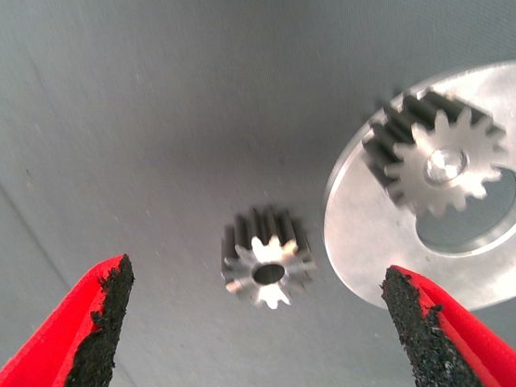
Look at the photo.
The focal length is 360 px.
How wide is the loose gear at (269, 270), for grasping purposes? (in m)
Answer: about 0.039m
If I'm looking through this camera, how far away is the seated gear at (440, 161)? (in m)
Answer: about 0.121m
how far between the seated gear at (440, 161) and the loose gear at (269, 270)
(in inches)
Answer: about 3.3in
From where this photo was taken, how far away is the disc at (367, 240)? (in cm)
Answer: about 17.2cm
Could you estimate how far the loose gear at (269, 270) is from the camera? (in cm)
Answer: about 16.7cm
